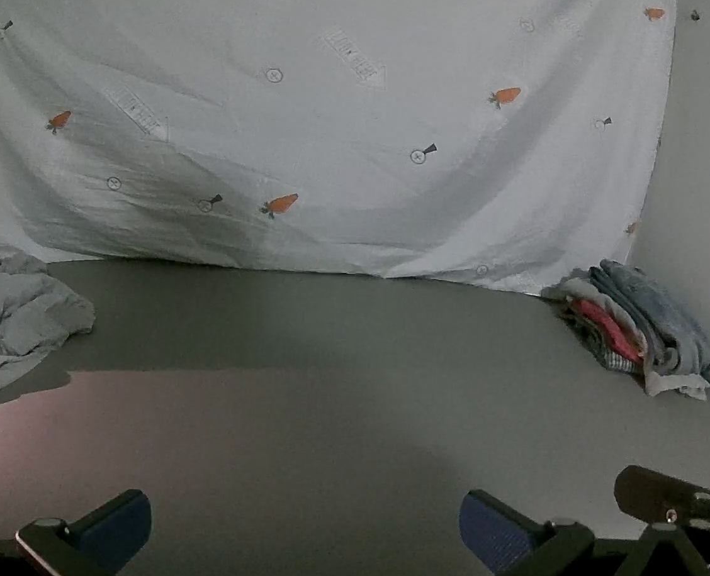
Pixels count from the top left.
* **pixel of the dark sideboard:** not in the image
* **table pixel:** [306, 404]
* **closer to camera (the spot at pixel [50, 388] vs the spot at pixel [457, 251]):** the spot at pixel [50, 388]
